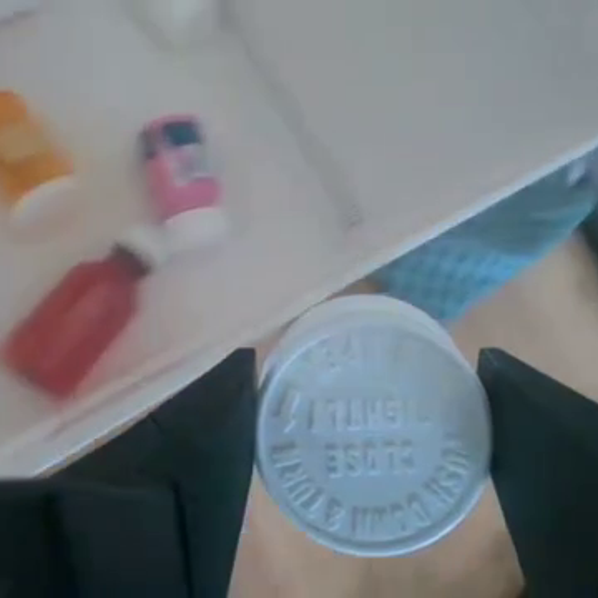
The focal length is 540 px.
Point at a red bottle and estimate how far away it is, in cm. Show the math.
Position in the image: (57, 346)
Endpoints: (28, 380), (143, 234)
Apparent size = √((143 − 28)² + (380 − 234)²) = 186 px
Actual size ≈ 10.6 cm
Depth = focal length × actual size / apparent size = 540 × 10.6 / 186 = 30.8 cm
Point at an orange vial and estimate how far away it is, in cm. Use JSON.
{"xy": [27, 166], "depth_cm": 30.4}
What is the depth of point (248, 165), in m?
0.374
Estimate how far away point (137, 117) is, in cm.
35.2
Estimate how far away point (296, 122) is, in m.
0.387
